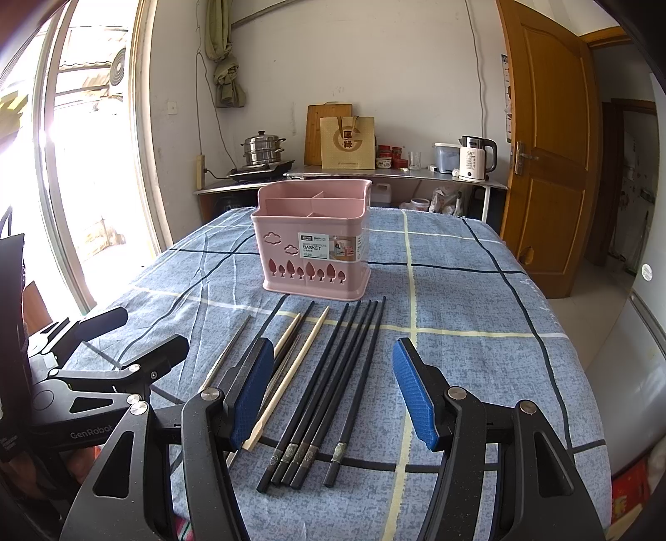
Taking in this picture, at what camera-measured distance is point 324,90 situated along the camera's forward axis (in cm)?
139.7

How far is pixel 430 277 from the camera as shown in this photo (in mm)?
364

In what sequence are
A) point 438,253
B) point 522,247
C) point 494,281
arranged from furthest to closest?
1. point 522,247
2. point 438,253
3. point 494,281

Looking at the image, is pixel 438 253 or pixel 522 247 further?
pixel 522 247

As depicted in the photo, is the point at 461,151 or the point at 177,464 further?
the point at 461,151

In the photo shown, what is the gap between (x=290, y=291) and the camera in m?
0.353

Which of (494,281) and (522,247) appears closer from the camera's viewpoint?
(494,281)

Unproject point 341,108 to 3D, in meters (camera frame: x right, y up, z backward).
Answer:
(0.069, 1.125, -1.419)

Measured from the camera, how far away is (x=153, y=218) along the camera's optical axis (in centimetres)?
124.0

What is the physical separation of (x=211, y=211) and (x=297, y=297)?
1.560 m

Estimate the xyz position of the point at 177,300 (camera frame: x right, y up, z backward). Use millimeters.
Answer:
(-238, -32, -346)

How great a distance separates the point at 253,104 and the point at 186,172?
73.1cm

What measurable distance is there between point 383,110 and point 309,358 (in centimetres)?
168.9

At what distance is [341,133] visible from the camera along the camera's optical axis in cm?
129.3

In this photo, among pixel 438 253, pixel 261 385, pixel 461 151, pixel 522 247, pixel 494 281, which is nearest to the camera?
pixel 261 385

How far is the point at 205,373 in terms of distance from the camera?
0.231 metres

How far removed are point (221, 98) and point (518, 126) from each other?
1.919m

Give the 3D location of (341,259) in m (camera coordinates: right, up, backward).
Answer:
(0.012, 0.024, -0.310)

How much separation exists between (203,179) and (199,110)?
19.68 inches

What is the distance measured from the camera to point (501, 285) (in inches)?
13.09

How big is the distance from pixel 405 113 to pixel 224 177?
52.61 inches

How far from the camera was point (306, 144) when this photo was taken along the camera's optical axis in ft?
5.190

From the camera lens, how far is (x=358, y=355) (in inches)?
9.84
